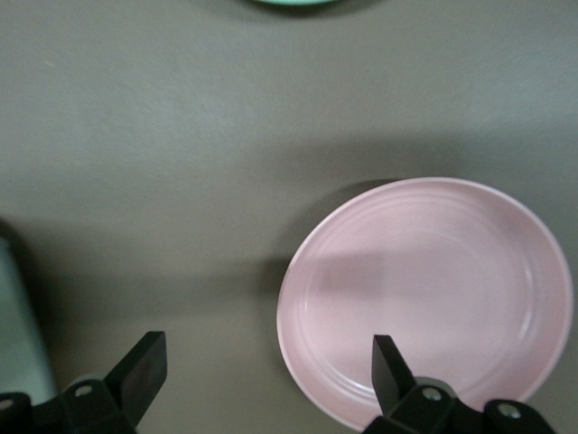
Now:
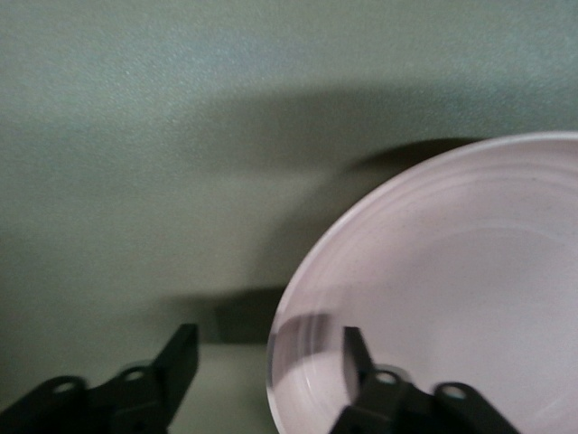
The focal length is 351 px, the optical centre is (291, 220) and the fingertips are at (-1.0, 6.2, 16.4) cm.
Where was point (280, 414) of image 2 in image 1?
[284, 341]
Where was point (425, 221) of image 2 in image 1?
[372, 227]
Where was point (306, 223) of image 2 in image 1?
[304, 224]
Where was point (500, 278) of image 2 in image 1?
[421, 263]
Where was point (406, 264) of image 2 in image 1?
[362, 254]
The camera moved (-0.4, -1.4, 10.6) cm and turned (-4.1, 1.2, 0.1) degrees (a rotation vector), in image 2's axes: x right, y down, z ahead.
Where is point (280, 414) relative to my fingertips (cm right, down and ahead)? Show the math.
Same point in image 1: (284, 341)
Lens distortion: small
Without the rotation = (284, 341) rotated by (4.1, -1.2, -0.1) degrees = (277, 314)
Disparity in y = 314 - 414 = -100 px
Pixels from centre = 314 - 220 = 94 px
Depth = (focal length · move down - pixels from centre · move ahead) / disparity = (351 · (-1.4) - 94 · 10.6) / (-100) = (-491.4 - 996.4) / (-100) = -1487.8 / (-100) = 14.9 cm
Right of the camera = (x - centre x) · depth / focal length = (280 - 291) · 14.9 / 351 = -0.5 cm
Down from the camera = (y - centre y) · depth / focal length = (414 - 220) · 14.9 / 351 = 8.2 cm
From the fingertips = (right, down, depth) - fingertips = (-0.5, 8.2, 14.9) - (-1.0, 6.2, 16.4) = (0.5, 2.0, -1.5) cm
Is that point where the fingertips would close? no
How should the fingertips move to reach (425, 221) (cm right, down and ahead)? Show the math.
Same point in image 1: (372, 227)
Lens distortion: small
Without the rotation = (372, 227) rotated by (4.1, -1.2, -0.1) degrees = (364, 202)
Disparity in x = 364 - 425 = -61 px
Pixels from centre = 364 - 291 = 73 px
Depth = (focal length · move right - pixels from centre · move ahead) / disparity = (351 · (-0.4) - 73 · 10.6) / (-61) = (-140.4 - 773.8) / (-61) = -914.2 / (-61) = 15.0 cm
Right of the camera = (x - centre x) · depth / focal length = (425 - 291) · 15.0 / 351 = 5.7 cm
Down from the camera = (y - centre y) · depth / focal length = (221 - 220) · 15.0 / 351 = 0.0 cm
From the fingertips = (right, down, depth) - fingertips = (5.7, 0.0, 15.0) - (-1.0, 6.2, 16.4) = (6.7, -6.2, -1.4) cm
Is that point where the fingertips would close? no
